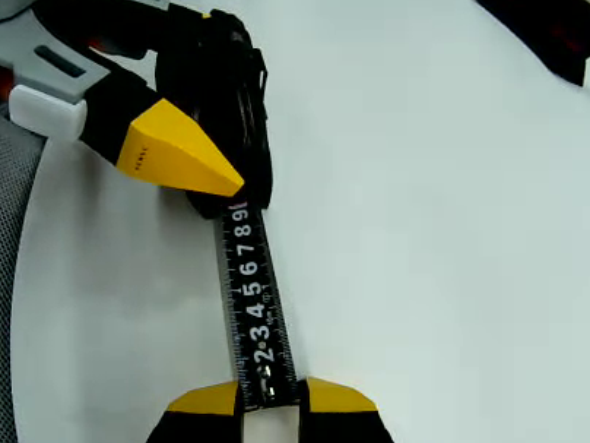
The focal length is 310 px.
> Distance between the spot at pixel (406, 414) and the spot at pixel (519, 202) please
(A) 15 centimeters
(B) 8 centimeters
A
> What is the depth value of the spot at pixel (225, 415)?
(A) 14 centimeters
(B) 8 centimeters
B
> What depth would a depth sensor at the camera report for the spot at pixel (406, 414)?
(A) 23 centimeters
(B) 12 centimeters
B
